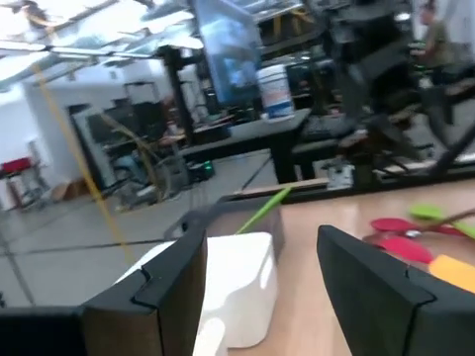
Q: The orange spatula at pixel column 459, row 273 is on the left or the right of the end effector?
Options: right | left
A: right
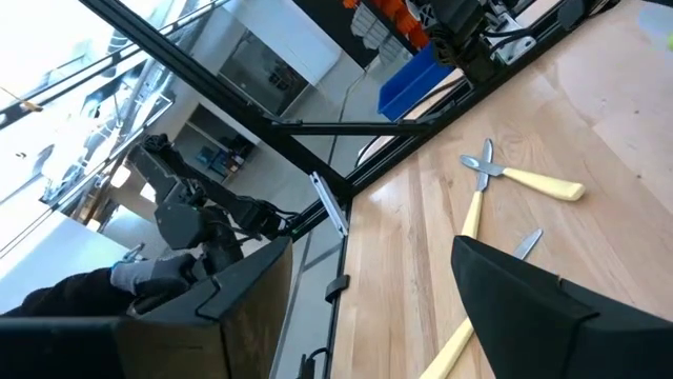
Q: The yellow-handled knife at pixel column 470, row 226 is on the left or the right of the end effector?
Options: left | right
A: right
